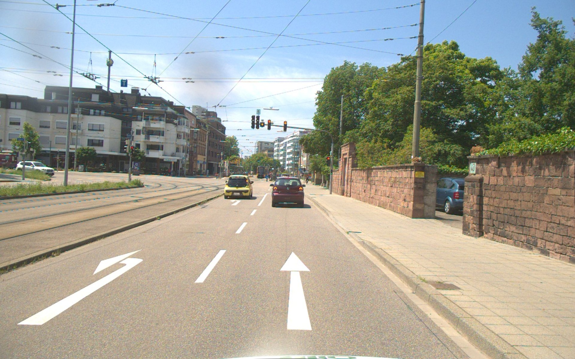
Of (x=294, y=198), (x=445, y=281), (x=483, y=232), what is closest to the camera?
(x=445, y=281)

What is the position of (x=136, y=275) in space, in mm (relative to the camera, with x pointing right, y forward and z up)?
(-2356, 7306, -1428)

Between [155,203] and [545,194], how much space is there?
16943 millimetres

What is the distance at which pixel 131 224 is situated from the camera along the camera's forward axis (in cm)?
1359

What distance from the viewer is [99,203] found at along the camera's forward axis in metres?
20.2

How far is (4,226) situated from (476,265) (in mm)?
10821

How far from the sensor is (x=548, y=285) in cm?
653

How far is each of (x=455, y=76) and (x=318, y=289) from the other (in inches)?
1601

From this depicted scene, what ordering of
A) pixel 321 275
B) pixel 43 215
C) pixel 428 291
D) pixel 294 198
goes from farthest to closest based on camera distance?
1. pixel 294 198
2. pixel 43 215
3. pixel 321 275
4. pixel 428 291

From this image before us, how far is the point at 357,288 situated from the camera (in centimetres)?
663

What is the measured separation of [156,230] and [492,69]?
138 ft

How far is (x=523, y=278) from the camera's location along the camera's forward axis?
6.98m

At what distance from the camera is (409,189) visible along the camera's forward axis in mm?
18549

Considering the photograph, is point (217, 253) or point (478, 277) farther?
point (217, 253)

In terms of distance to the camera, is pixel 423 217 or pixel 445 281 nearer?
pixel 445 281

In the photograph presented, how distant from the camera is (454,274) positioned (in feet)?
23.4

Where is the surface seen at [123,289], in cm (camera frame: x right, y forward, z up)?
(-223, 638, -142)

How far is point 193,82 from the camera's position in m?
23.4

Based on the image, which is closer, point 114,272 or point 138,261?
point 114,272

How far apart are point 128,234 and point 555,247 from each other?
9.65 m

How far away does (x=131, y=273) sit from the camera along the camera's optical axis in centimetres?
732

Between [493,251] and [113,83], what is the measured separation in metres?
19.5

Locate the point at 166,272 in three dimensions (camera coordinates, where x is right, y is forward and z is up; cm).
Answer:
(-197, 758, -144)
